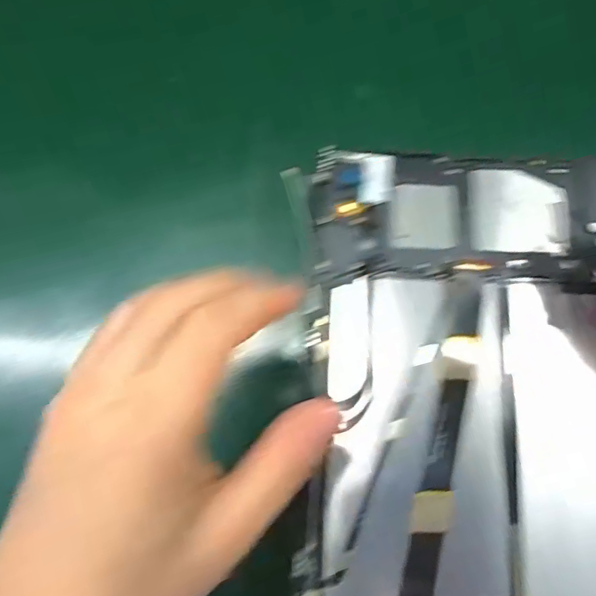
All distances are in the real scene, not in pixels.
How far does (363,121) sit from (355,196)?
29.7cm

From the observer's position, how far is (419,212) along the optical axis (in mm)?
243

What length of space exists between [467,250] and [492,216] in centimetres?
2.1

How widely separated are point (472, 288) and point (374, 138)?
0.33 meters

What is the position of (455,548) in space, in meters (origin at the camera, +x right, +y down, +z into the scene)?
(0.063, 0.099, 0.209)

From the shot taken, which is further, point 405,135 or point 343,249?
point 405,135

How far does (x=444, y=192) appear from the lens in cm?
24.5

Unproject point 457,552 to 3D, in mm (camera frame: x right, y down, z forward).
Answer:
(64, 100, 209)

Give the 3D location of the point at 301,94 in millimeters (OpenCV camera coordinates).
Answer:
(7, -190, 503)

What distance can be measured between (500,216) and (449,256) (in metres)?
0.03

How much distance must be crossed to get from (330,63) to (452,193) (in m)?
0.30

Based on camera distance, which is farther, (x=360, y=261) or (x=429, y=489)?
(x=360, y=261)

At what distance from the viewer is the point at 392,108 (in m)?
0.51

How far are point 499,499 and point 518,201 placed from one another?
132 millimetres

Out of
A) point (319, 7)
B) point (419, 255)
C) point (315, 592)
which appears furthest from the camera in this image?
point (319, 7)

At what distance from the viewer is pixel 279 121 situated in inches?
20.04

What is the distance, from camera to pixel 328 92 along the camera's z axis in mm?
505

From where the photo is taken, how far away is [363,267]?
239 millimetres

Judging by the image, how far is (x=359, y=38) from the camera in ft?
1.59

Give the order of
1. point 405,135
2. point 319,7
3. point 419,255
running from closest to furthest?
point 419,255 < point 319,7 < point 405,135

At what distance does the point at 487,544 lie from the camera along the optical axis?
0.680 ft

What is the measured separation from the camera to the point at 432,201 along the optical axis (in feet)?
0.80
